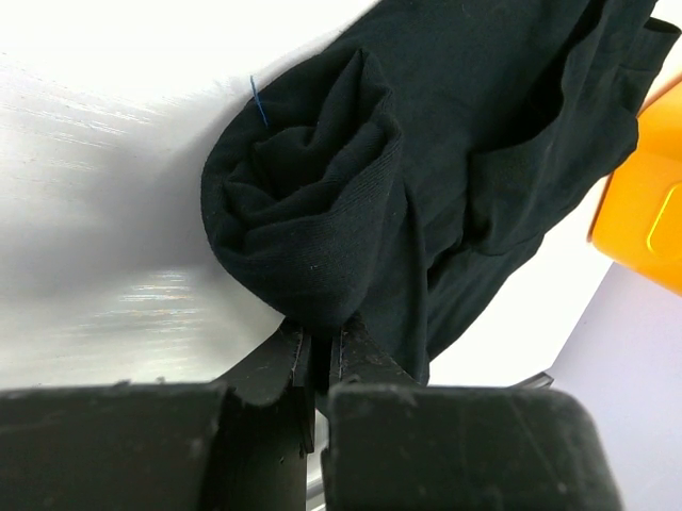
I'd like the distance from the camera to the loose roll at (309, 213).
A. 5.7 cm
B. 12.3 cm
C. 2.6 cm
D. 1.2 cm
B
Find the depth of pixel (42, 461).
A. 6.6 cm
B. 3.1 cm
B
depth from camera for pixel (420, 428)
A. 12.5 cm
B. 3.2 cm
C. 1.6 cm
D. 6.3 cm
B
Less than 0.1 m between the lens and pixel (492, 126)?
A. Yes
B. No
B
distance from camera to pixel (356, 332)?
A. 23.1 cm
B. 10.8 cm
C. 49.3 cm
B
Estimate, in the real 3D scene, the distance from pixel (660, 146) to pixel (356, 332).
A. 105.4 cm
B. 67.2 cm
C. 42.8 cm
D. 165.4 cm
C
